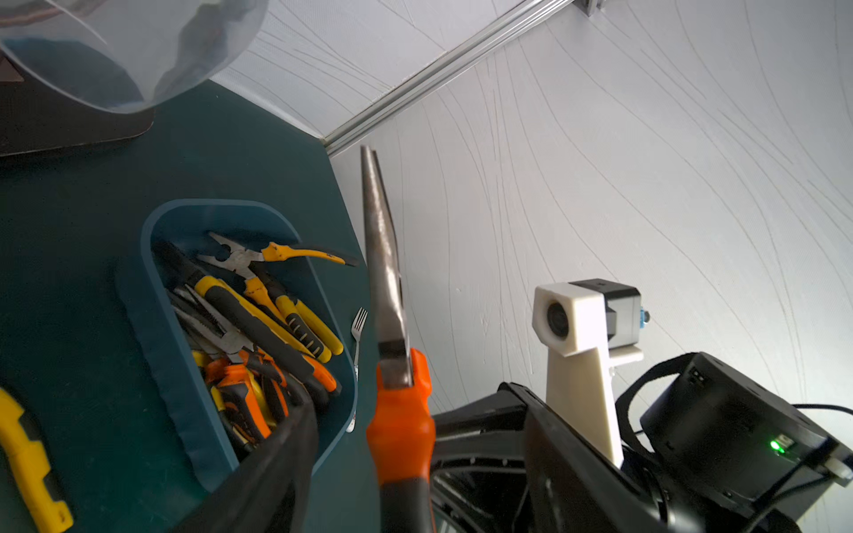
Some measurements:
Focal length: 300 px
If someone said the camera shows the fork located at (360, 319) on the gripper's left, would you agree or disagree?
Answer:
agree
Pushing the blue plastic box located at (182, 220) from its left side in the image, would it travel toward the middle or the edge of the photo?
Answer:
the middle
